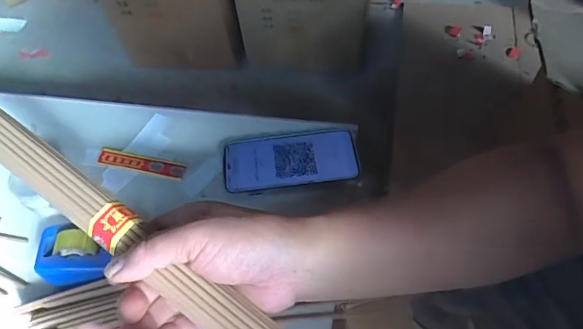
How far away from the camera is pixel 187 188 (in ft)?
1.730

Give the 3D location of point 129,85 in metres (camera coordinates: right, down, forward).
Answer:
(-0.436, -0.211, 1.225)

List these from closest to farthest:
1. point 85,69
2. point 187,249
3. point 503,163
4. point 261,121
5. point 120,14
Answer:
point 187,249
point 503,163
point 261,121
point 120,14
point 85,69

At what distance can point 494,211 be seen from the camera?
331 millimetres

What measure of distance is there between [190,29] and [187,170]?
688 millimetres

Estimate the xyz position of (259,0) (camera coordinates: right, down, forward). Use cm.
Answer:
(-7.5, -37.8, 105.5)

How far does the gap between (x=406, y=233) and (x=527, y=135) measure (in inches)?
26.60

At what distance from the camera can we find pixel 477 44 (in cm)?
120.8

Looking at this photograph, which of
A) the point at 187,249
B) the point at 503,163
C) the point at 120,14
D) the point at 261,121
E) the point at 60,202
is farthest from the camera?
the point at 120,14

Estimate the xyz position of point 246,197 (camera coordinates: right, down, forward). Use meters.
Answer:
(-0.051, 0.037, 0.518)

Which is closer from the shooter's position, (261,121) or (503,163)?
(503,163)

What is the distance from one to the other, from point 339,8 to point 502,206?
31.88 inches

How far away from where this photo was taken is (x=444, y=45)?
119.8 cm

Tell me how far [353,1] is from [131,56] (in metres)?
0.597

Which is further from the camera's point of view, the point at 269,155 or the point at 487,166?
the point at 269,155

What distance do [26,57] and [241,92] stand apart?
0.681 meters

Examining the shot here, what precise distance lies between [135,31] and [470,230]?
1.050m

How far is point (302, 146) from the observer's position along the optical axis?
0.541m

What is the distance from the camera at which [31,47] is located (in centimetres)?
135.7

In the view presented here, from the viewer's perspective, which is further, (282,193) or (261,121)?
(261,121)

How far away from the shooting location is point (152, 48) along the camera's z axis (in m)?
1.193

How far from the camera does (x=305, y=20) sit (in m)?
1.065

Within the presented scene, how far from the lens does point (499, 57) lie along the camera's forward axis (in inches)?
46.18
